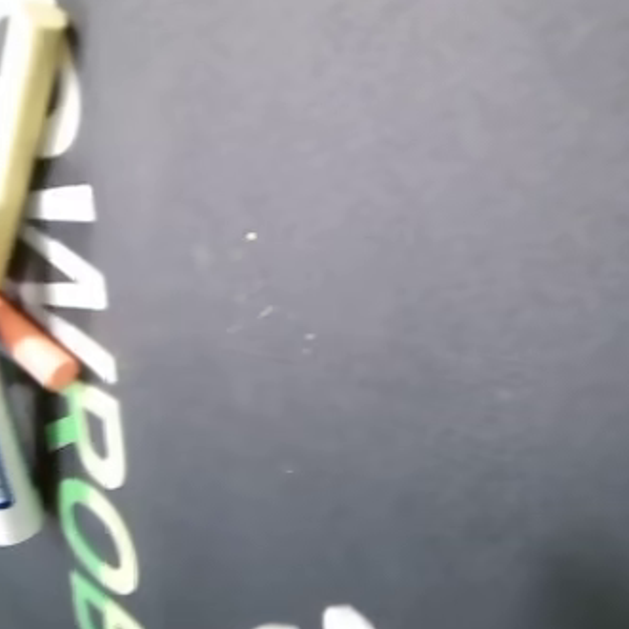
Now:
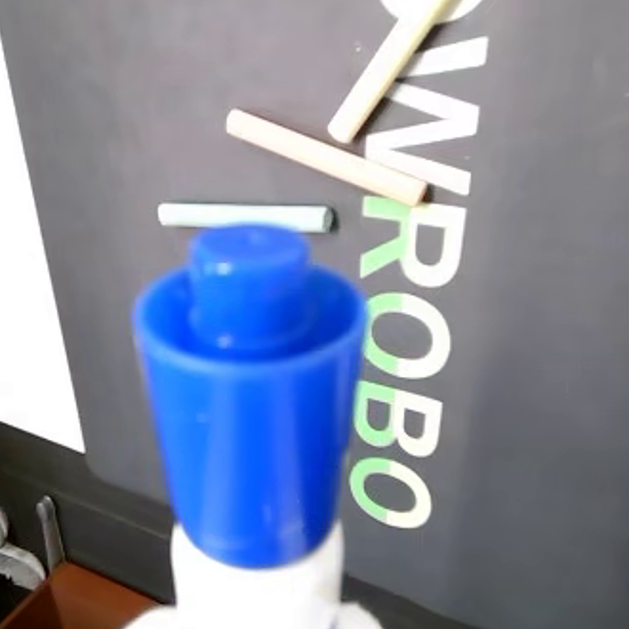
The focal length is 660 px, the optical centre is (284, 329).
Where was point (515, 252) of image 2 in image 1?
[171, 474]
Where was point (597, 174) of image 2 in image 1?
[230, 398]
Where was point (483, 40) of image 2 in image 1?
[87, 190]
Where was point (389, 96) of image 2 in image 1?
[23, 238]
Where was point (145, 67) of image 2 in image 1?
out of view
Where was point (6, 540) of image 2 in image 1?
hidden
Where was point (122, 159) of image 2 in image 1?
out of view
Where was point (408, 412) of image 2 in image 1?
out of view
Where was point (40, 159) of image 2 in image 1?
out of view
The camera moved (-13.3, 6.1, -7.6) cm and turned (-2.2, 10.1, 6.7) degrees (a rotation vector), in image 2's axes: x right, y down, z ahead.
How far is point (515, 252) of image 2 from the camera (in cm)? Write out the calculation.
Same point in image 1: (171, 474)
Lens distortion: small
Corrected for the turn = (171, 474) rotated by (2.2, -10.1, -6.7) degrees = (65, 473)
Parallax in x = 65 − 515 = -450 px
Pixels from centre = 65 − 284 = -219 px
Depth = (focal length × move right − pixels from centre × move ahead) / parallax = (660 × (-13.3) − (-219) × (-7.6)) / (-450) = (-8778 − 1664.4) / (-450) = -10442.4 / (-450) = 23.2 cm
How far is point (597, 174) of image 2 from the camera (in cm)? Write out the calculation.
Same point in image 1: (230, 398)
Lens distortion: small
Corrected for the turn = (230, 398) rotated by (2.2, -10.1, -6.7) degrees = (118, 387)
Parallax in x = 118 − 597 = -479 px
Pixels from centre = 118 − 284 = -166 px
Depth = (focal length × move right − pixels from centre × move ahead) / parallax = (660 × (-13.3) − (-166) × (-7.6)) / (-479) = (-8778 − 1261.6) / (-479) = -10039.6 / (-479) = 21.0 cm
